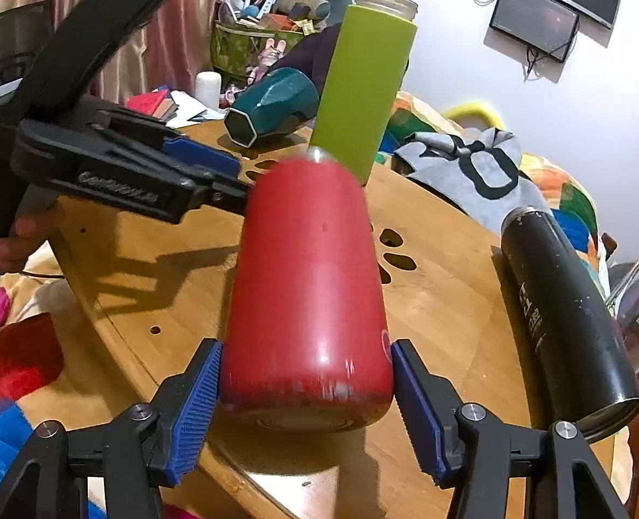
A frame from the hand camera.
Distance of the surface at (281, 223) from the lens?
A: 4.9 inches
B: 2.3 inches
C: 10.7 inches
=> A
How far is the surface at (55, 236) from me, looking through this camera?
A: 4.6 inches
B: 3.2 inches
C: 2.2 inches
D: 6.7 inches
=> D
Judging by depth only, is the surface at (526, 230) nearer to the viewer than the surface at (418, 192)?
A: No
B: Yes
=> B
